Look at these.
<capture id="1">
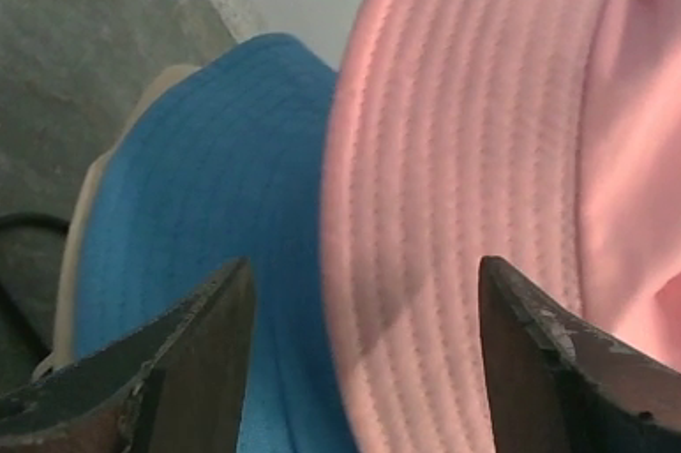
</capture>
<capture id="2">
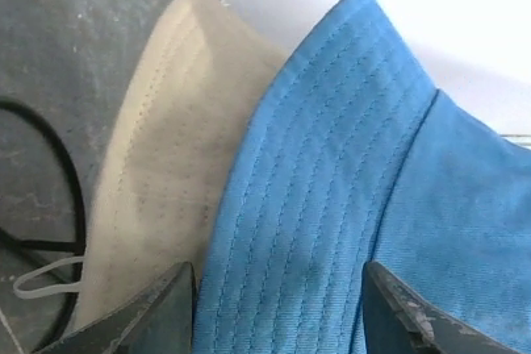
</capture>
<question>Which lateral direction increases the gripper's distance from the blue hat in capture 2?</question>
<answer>left</answer>
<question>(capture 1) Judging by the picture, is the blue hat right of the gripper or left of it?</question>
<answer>left</answer>
